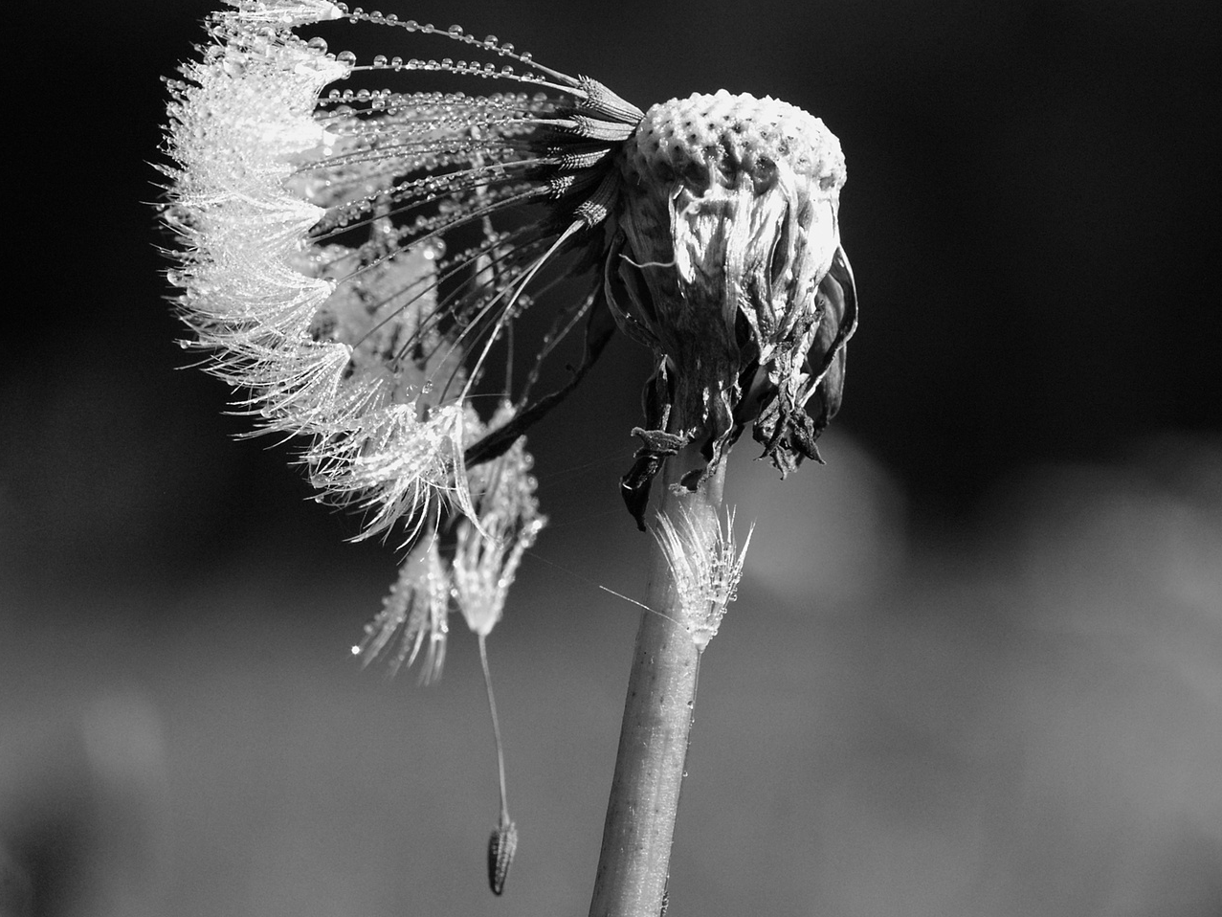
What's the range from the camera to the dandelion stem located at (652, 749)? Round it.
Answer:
0.10 m
